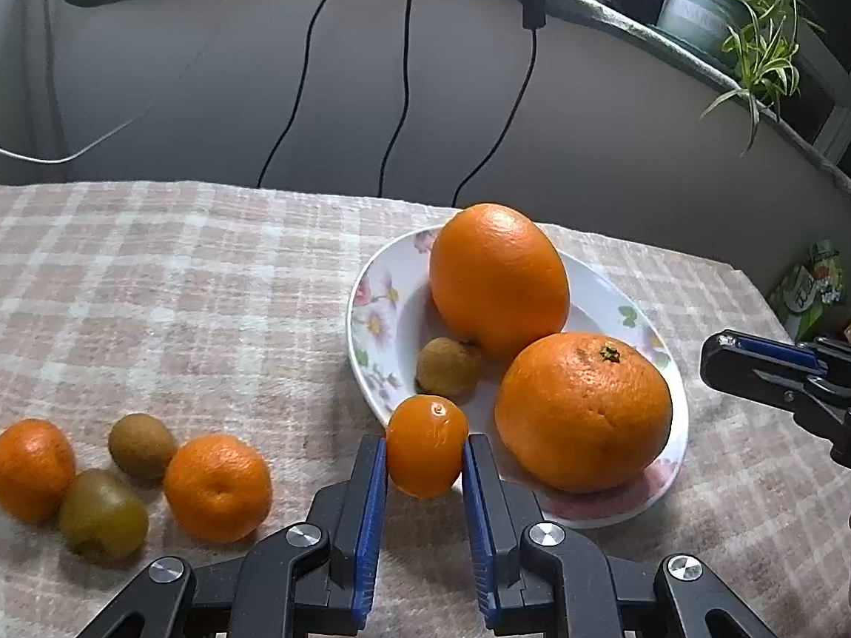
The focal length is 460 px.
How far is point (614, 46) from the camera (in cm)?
36.9
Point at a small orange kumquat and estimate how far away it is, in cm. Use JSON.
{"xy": [425, 446], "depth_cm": 11.5}
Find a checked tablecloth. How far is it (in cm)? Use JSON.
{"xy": [123, 298], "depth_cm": 19.6}
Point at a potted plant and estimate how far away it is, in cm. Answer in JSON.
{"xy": [729, 10], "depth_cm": 35.3}
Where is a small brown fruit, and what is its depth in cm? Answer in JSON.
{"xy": [446, 366], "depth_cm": 19.2}
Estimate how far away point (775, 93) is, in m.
0.298
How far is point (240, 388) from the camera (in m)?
0.185
